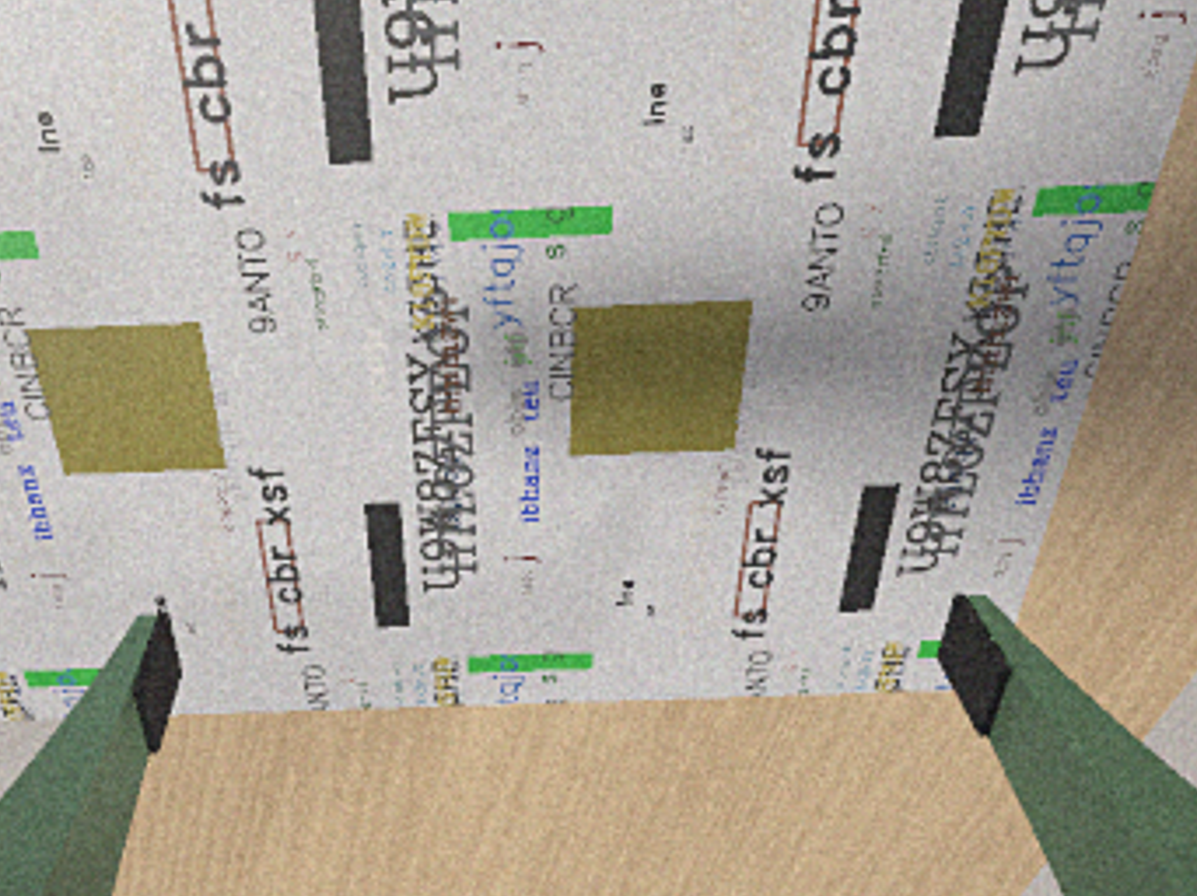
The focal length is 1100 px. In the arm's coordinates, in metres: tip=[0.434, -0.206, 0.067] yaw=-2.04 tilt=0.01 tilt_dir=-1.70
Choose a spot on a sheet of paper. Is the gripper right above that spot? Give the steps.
Sheet of paper: at (337, 264)
Where the gripper would land: (521, 361)
Offset right in the picture ≈ -0.031 m
Offset up in the picture ≈ 0.019 m
Picture right, in the arm's axes = (cos(yaw), sin(yaw)) = (cos(-2.04), sin(-2.04)) = (-0.452, -0.892)
Picture up, in the arm's axes = (-sin(yaw), cos(yaw)) = (0.892, -0.452)
Move = offset right · picture right + offset up · picture up = -0.031 · (-0.452, -0.892) + 0.019 · (0.892, -0.452) = (0.031, 0.019) m
Target = tip + move = (0.434, -0.206) + (0.031, 0.019) = (0.465, -0.187) m
Distance to move = √(0.031² + 0.019²) = 0.036 m
Lined up (within 0.02 m)? 0.036 ≥ 0.02, so no
